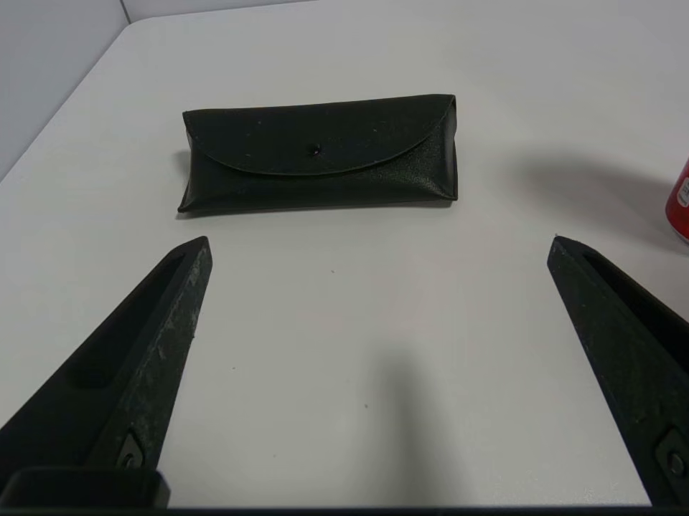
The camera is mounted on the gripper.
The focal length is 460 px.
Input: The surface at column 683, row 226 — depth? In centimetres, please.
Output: 22.4 centimetres
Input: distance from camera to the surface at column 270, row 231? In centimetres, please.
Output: 26.2 centimetres
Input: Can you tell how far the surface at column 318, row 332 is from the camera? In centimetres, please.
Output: 21.0 centimetres
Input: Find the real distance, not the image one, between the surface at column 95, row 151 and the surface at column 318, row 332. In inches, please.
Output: 9.8 inches
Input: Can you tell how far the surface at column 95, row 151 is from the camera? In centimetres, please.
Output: 34.4 centimetres
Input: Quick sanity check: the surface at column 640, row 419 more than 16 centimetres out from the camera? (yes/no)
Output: No
